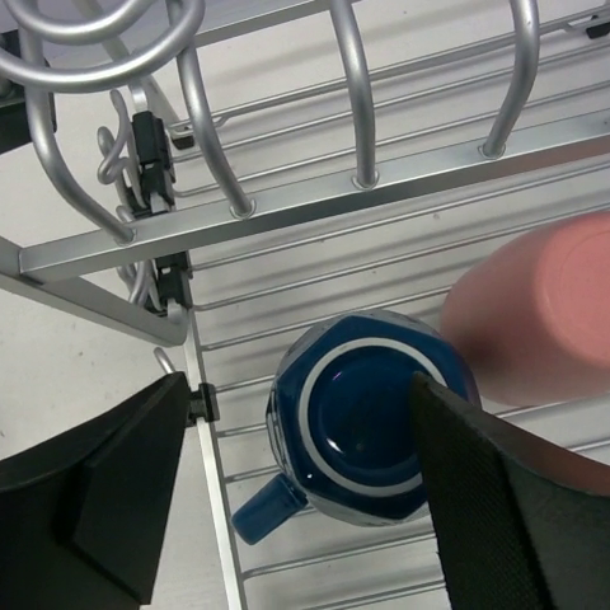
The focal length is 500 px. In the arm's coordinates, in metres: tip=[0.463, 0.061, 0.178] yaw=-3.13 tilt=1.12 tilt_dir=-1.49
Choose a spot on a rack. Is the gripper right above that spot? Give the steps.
Rack: at (303, 191)
Where the gripper would land: (296, 374)
Offset right in the picture ≈ 0.008 m
Offset up in the picture ≈ 0.036 m
Picture right, in the arm's axes = (cos(yaw), sin(yaw)) = (cos(-3.13), sin(-3.13)) = (-1.000, -0.012)
Picture up, in the arm's axes = (-sin(yaw), cos(yaw)) = (0.012, -1.000)
Move = offset right × picture right + offset up × picture up = 0.008 × (-1.000, -0.012) + 0.036 × (0.012, -1.000) = (-0.008, -0.036) m
Goal = tip + move = (0.463, 0.061) + (-0.008, -0.036) = (0.455, 0.025) m
Distance to move = √((-0.008)² + (-0.036)²) = 0.037 m
Lined up (within 0.02 m)? 0.037 ≥ 0.02, so no
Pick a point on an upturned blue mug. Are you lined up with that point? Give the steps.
Upturned blue mug: at (366, 413)
Where the gripper would land: (296, 374)
Offset right in the picture ≈ 0.021 m
Offset up in the picture ≈ -0.011 m
Picture right, in the arm's axes = (cos(yaw), sin(yaw)) = (cos(-3.13), sin(-3.13)) = (-1.000, -0.012)
Picture up, in the arm's axes = (-sin(yaw), cos(yaw)) = (0.012, -1.000)
Move = offset right × picture right + offset up × picture up = 0.021 × (-1.000, -0.012) + (-0.011) × (0.012, -1.000) = (-0.021, 0.011) m
Goal = tip + move = (0.463, 0.061) + (-0.021, 0.011) = (0.442, 0.072) m
Distance to move = √((-0.021)² + 0.011²) = 0.024 m
Lined up (within 0.02 m)? 0.024 ≥ 0.02, so no
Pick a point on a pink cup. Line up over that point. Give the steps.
Pink cup: at (576, 305)
Where the gripper would land: (296, 374)
Offset right in the picture ≈ 0.087 m
Offset up in the picture ≈ 0.022 m
Picture right, in the arm's axes = (cos(yaw), sin(yaw)) = (cos(-3.13), sin(-3.13)) = (-1.000, -0.012)
Picture up, in the arm's axes = (-sin(yaw), cos(yaw)) = (0.012, -1.000)
Move = offset right × picture right + offset up × picture up = 0.087 × (-1.000, -0.012) + 0.022 × (0.012, -1.000) = (-0.087, -0.023) m
Goal = tip + move = (0.463, 0.061) + (-0.087, -0.023) = (0.376, 0.038) m
Distance to move = √((-0.087)² + (-0.023)²) = 0.090 m
Lined up before moving (within 0.02 m)? 0.090 ≥ 0.02, so no
